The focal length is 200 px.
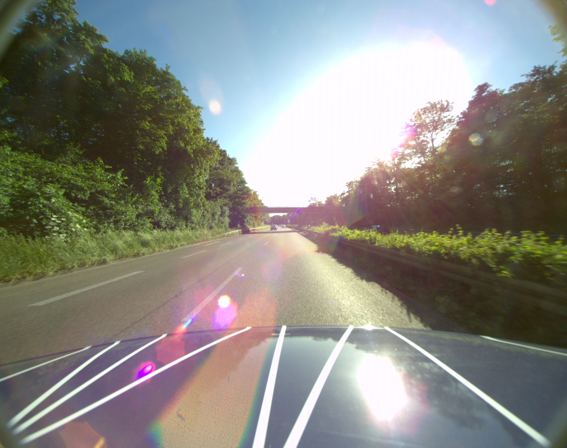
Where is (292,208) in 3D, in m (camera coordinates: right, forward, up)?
(2.17, 54.73, 4.77)

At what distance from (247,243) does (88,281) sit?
11.9 metres

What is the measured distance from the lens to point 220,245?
17380 mm

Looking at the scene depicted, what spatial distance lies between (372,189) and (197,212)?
3953 centimetres

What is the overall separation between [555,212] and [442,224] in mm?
9345

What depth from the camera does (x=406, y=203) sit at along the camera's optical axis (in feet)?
118

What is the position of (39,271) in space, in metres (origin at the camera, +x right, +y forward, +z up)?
(-8.39, 6.83, -1.56)

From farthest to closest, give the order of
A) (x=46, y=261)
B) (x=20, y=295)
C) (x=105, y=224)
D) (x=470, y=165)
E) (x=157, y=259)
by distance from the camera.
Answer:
(x=470, y=165) → (x=105, y=224) → (x=157, y=259) → (x=46, y=261) → (x=20, y=295)

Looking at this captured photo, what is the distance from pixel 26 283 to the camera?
633cm

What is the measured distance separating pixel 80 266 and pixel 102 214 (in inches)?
223

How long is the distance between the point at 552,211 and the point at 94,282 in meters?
31.7

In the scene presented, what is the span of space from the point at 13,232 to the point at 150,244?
533 cm

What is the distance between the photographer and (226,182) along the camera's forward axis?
42393mm

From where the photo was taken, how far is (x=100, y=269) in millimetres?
8812

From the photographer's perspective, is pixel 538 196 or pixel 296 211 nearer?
pixel 538 196

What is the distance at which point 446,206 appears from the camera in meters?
27.9

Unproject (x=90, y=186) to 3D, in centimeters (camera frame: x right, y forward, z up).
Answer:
(-1192, 1223, 241)

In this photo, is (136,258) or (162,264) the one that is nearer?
(162,264)

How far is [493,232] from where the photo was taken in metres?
18.8

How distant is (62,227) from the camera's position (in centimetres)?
943

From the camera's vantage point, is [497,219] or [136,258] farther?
[497,219]

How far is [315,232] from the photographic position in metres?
20.2

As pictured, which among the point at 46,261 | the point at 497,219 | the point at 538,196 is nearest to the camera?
the point at 46,261
